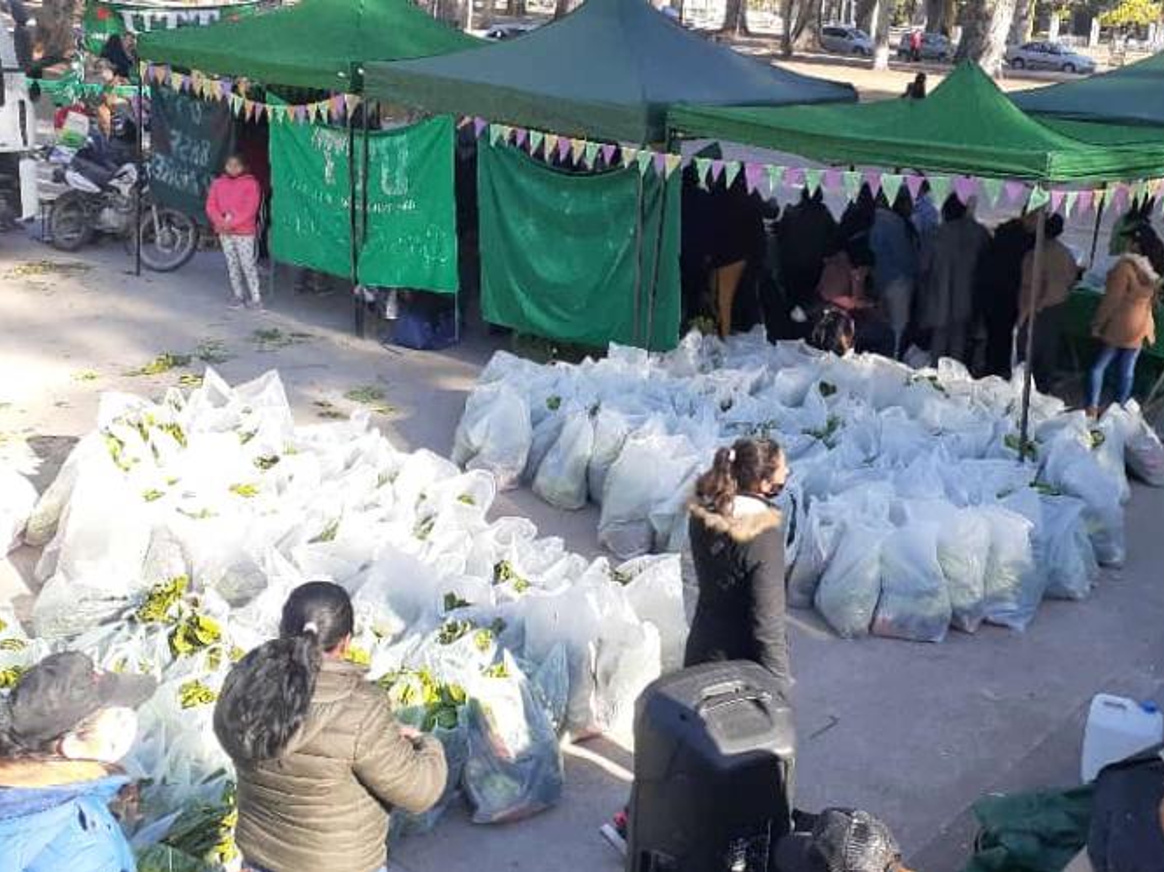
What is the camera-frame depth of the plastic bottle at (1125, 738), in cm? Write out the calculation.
Opposite edges: (1094, 695), (1094, 778)
True span parallel to the image plane ≈ 29.9 cm
Span in pixels = 778 - 695 = 83 px
Focal length ≈ 1440 px
Distance from the camera = focal length × true span / span in pixels = 1440 × 29.9 / 83 = 518.7 cm
